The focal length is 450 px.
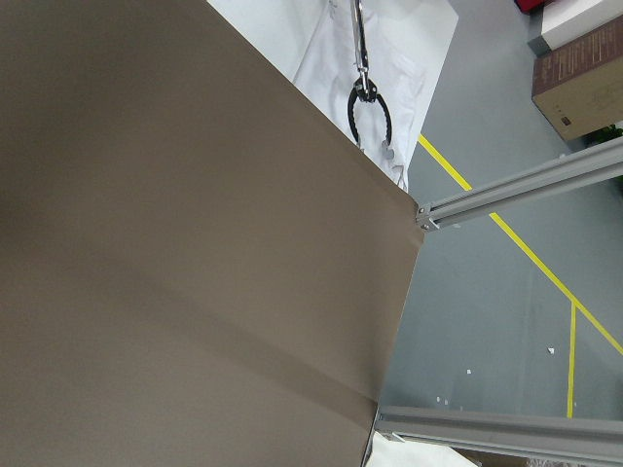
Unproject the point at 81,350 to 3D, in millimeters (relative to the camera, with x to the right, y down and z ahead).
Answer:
(-213, 110, 415)

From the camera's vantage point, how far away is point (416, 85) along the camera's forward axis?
3.367ft

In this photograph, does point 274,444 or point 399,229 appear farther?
point 399,229

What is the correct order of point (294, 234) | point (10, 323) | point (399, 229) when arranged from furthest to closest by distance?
point (399, 229) → point (294, 234) → point (10, 323)

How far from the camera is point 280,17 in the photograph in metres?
0.807

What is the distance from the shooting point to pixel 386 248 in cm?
71.8

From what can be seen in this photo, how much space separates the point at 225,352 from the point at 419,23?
37.61 inches

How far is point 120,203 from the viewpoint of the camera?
1.510 ft

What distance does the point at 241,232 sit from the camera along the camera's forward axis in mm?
550

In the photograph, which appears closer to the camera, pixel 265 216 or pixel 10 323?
pixel 10 323

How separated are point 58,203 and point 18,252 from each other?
0.184 ft

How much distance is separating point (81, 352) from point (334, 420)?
32.5 cm

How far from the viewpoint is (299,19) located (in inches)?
32.92

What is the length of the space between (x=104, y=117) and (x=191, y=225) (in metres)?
0.143

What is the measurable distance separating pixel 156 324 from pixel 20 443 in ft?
0.481

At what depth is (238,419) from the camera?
50.2 centimetres

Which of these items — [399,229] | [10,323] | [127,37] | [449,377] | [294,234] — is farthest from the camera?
[449,377]

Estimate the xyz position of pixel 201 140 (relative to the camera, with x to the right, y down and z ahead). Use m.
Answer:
(-0.133, -0.109, 0.534)

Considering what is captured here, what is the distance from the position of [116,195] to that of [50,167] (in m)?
0.063

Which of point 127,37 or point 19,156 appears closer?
point 19,156

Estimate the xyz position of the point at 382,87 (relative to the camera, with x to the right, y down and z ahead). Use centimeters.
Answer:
(14.6, -30.5, 94.7)

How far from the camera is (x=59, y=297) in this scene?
1.350 feet

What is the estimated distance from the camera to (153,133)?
19.58 inches
